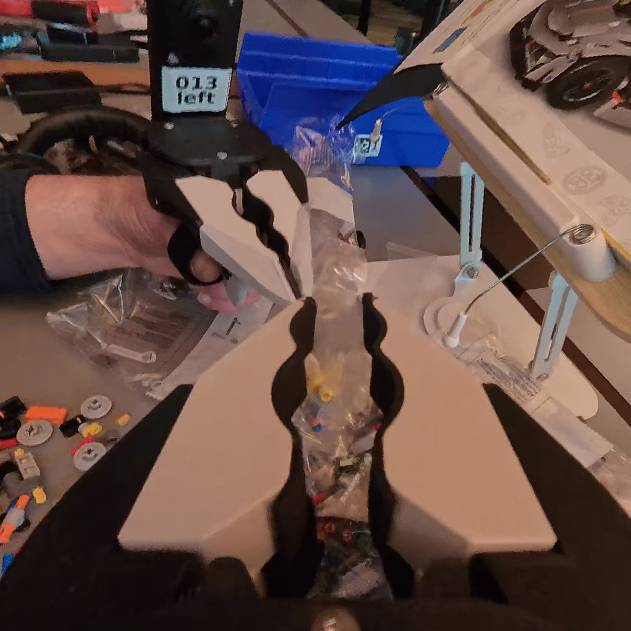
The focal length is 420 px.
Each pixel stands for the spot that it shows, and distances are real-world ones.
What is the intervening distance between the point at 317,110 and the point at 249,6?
0.757 meters

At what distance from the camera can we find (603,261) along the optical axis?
198mm

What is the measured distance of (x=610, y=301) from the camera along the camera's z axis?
197 millimetres

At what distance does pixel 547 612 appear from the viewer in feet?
0.167

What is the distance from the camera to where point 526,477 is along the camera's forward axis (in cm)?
6.9

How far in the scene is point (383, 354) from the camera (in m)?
0.103

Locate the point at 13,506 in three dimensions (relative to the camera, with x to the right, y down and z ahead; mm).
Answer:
(-168, 109, 242)

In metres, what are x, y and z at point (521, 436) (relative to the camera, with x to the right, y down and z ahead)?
(0.040, 0.024, 0.078)

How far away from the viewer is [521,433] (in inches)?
3.08

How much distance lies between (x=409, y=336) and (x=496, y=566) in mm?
61

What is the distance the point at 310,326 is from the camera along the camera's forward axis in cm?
12.2

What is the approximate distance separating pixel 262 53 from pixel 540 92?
532mm

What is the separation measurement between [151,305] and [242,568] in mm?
345

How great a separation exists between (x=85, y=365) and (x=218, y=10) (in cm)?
24.8

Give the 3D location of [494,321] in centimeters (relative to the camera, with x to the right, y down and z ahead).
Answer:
(17.7, 0.8, 40.3)

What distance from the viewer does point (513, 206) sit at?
0.870 ft

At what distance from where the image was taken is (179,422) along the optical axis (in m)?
0.084
